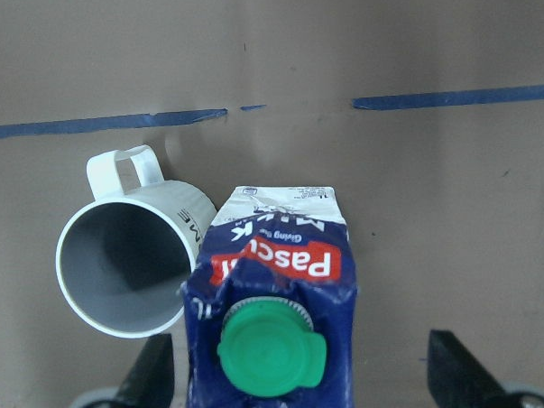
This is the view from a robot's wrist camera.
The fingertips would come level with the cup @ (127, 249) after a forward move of 5.7 in.
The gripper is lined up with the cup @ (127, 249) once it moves 4.5 in to the left and 0.0 in up.
